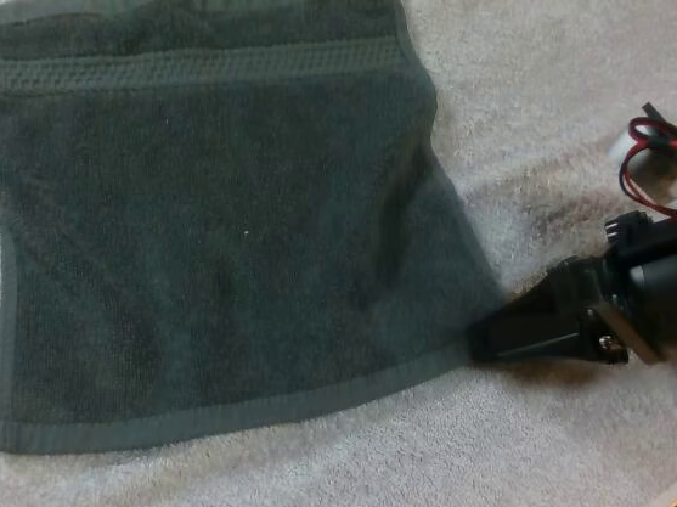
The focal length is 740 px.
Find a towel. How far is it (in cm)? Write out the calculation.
Position in the image: (216, 231)
Edges: (0, 232), (451, 184)
Apparent size = sqrt((451 - 0)^2 + (232 - 184)^2) = 454 px
Actual size ≈ 25.1 cm
Distance from the camera = focal length * actual size / apparent size = 740 * 25.1 / 454 = 40.9 cm
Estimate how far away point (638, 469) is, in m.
0.401
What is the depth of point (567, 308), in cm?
35.1
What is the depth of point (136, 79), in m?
0.432
